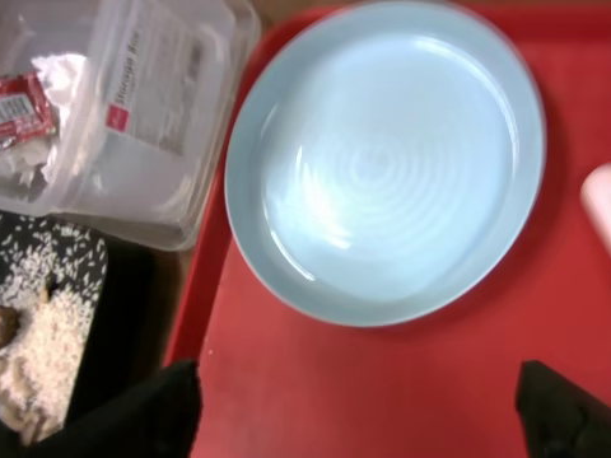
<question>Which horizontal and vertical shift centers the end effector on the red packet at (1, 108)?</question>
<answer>left: 27.9cm, then up: 2.4cm</answer>
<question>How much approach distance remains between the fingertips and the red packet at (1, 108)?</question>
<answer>roughly 25.4cm</answer>
